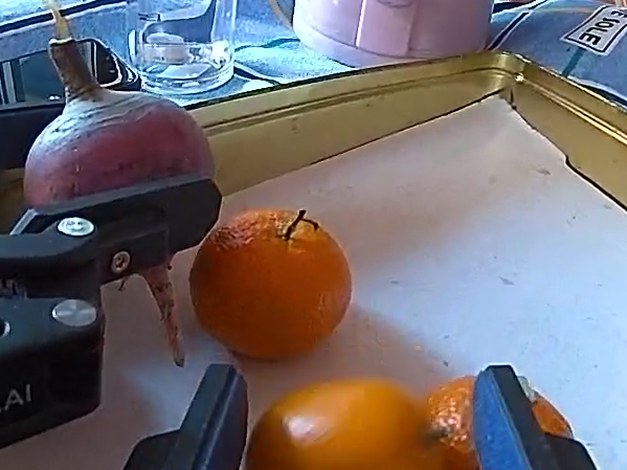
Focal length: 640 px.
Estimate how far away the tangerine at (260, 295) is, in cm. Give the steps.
Real size ≈ 4.5 cm
Edges: (220, 343), (321, 226)
Size in the image = √((321 - 220)² + (343 - 226)²) = 155 px
Depth = focal length · real size / size in the image = 640 · 4.5 / 155 = 18.6 cm
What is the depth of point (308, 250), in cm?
18.4
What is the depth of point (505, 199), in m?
0.279
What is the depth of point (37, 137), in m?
0.153
